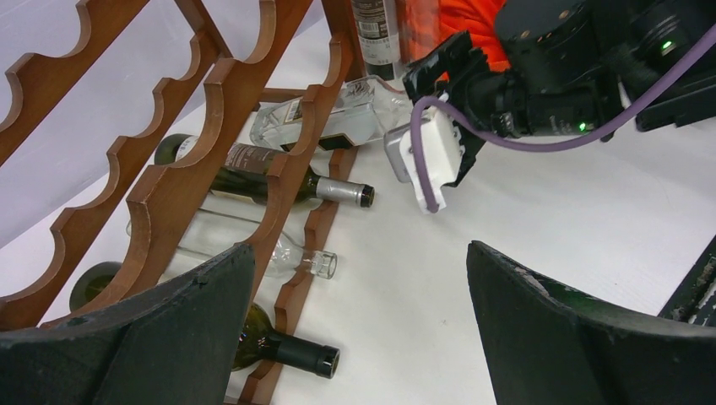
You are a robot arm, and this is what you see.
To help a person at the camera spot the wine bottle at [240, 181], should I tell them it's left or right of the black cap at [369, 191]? left
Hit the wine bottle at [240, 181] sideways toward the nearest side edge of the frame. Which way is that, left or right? left
